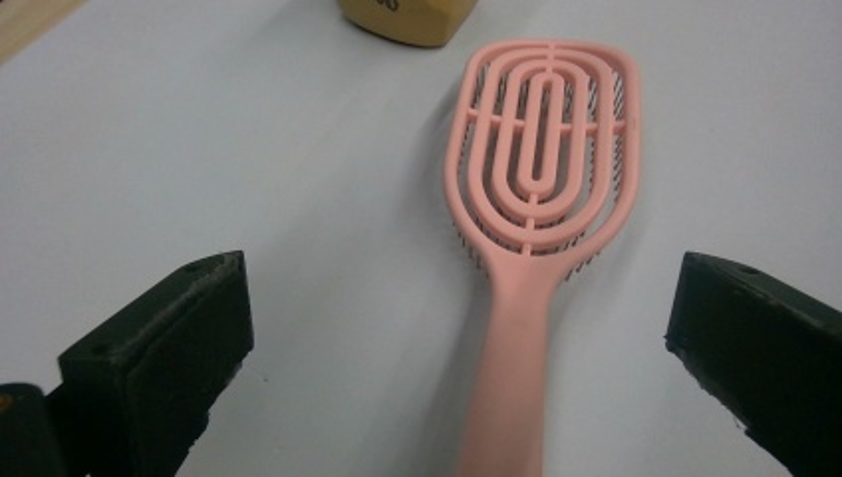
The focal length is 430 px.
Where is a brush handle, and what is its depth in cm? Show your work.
Pixel: (501, 452)
Edges: (477, 380), (542, 383)
Size in the image = sqrt((542 - 477)^2 + (383 - 380)^2) = 65 px
Actual size ≈ 2.1 cm
Depth = focal length * actual size / size in the image = 430 * 2.1 / 65 = 13.9 cm
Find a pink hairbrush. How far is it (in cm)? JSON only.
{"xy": [543, 163], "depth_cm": 17.0}
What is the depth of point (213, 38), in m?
0.257
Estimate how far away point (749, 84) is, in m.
0.225
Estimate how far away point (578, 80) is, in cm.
18.6
